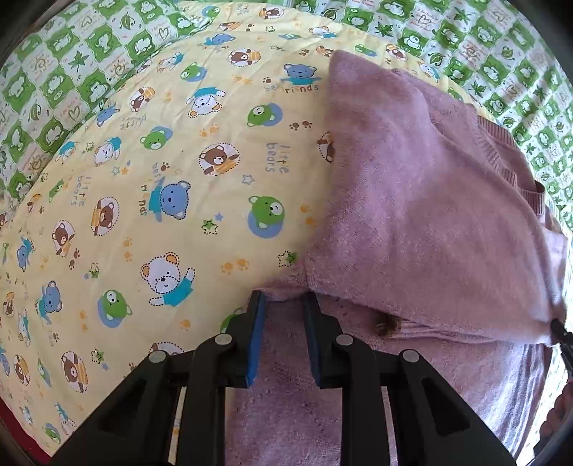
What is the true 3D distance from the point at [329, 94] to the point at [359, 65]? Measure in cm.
5 cm

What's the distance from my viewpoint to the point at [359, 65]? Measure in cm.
14 cm

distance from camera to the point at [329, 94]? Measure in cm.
14 cm

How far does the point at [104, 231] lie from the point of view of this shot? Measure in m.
0.12 m

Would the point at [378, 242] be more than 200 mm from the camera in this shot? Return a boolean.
False

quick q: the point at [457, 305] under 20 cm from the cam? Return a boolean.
True

